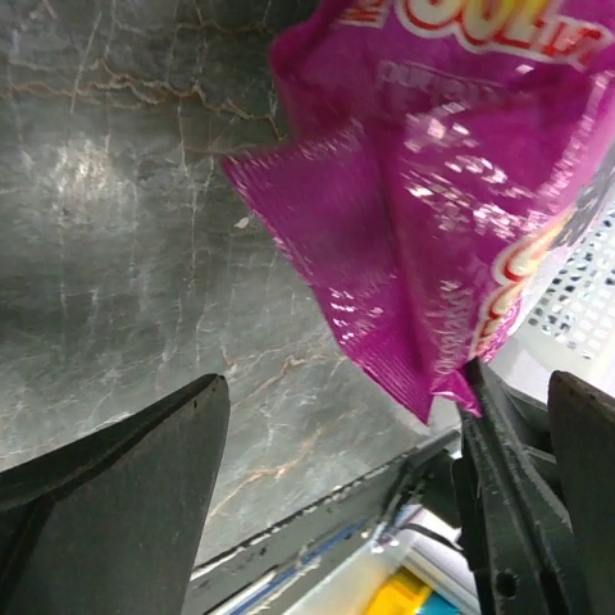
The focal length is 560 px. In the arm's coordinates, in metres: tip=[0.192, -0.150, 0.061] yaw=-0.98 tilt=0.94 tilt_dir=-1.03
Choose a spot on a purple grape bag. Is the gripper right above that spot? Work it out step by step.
Purple grape bag: at (460, 101)
Where the gripper would land: (365, 366)
Gap right in the picture ≈ 0.028 m
Gap up in the picture ≈ 0.068 m
Picture right, in the arm's axes = (cos(yaw), sin(yaw)) = (cos(-0.98), sin(-0.98)) = (0.557, -0.830)
Picture up, in the arm's axes = (-sin(yaw), cos(yaw)) = (0.830, 0.557)
Move = gap right × picture right + gap up × picture up = 0.028 × (0.557, -0.830) + 0.068 × (0.830, 0.557) = (0.072, 0.015) m
New position = tip + move = (0.192, -0.150) + (0.072, 0.015) = (0.264, -0.135) m
Distance to move = √(0.072² + 0.015²) = 0.074 m
Lined up (within 0.02 m)? 0.074 ≥ 0.02, so no
